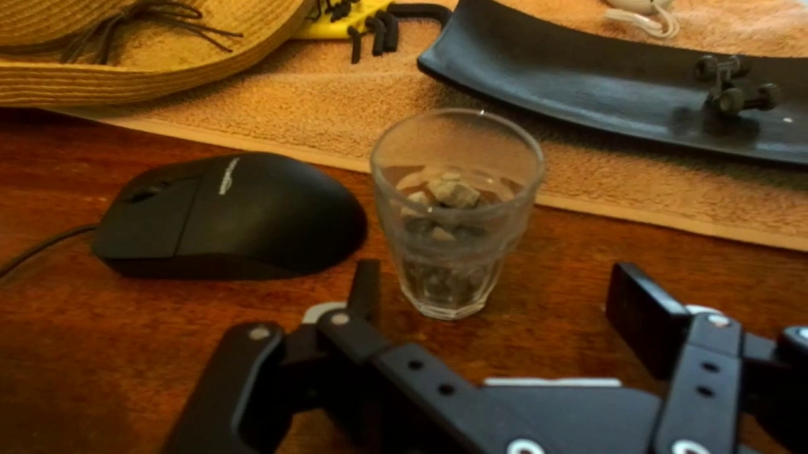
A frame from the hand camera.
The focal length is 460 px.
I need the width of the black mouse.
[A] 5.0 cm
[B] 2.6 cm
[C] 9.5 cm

A

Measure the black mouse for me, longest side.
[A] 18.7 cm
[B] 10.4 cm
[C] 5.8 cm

B

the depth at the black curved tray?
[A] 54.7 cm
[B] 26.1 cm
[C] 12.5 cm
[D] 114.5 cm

B

